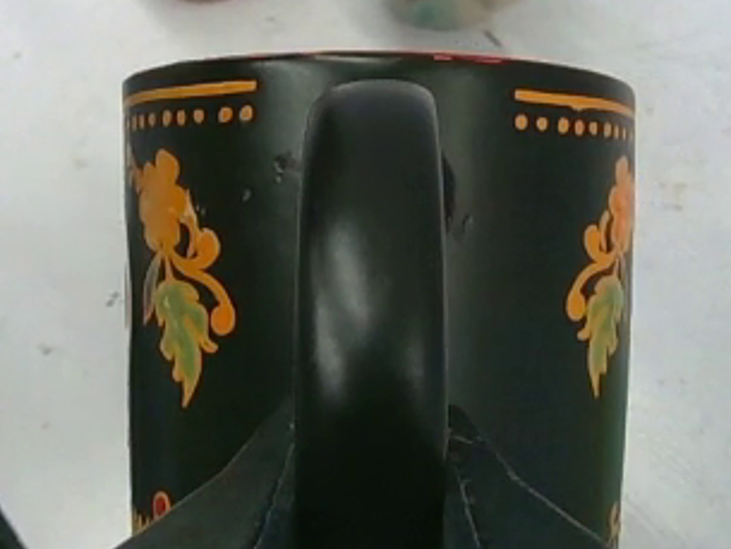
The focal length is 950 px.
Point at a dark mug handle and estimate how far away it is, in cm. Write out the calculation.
Location: (372, 394)
Edges: (295, 365), (444, 365)
Size in the image = 444 - 295 = 149 px
Physical size ≈ 1.7 cm
Distance from the camera = focal length * physical size / size in the image = 950 * 1.7 / 149 = 10.8 cm
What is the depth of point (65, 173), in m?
0.515
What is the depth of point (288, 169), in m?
0.149
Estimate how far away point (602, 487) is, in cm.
17.4
